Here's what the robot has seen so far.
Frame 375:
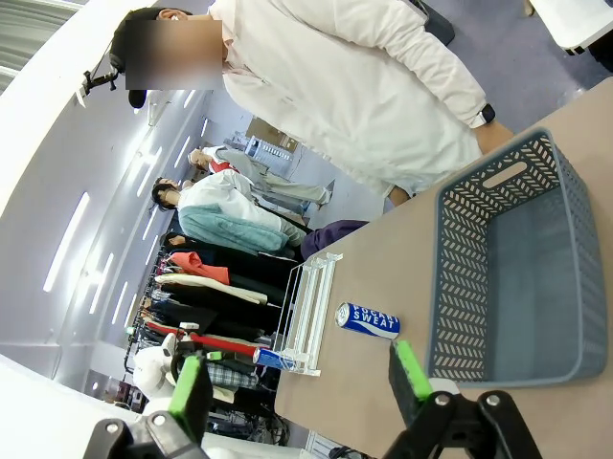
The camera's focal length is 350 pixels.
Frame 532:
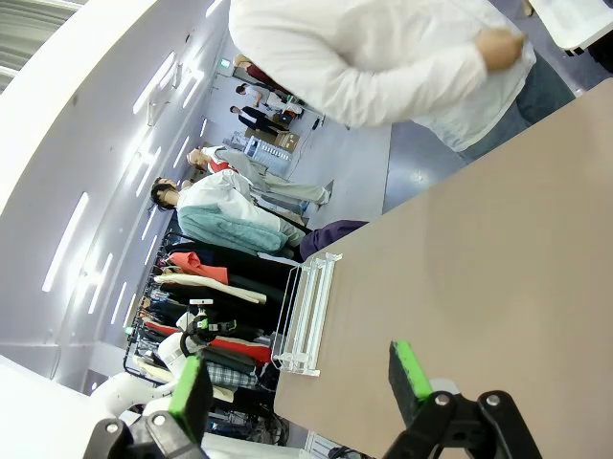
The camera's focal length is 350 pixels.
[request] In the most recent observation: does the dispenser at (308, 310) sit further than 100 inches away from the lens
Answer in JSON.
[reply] {"value": false}
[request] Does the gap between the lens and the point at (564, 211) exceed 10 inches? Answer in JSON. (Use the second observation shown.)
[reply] {"value": true}
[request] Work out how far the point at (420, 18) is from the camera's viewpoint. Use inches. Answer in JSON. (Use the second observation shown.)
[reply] {"value_in": 21.8}
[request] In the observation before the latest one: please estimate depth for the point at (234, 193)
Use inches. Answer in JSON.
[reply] {"value_in": 84.3}
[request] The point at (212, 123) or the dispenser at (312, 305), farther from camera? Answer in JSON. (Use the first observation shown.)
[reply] {"value": "point at (212, 123)"}
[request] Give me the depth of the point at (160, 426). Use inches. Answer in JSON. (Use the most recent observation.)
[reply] {"value_in": 3.4}
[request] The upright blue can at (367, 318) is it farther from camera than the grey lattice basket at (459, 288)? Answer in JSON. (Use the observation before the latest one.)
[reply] {"value": true}
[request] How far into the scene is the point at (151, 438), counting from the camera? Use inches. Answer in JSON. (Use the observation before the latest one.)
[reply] {"value_in": 3.1}
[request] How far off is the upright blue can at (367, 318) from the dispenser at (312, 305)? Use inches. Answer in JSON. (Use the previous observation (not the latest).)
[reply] {"value_in": 19.2}
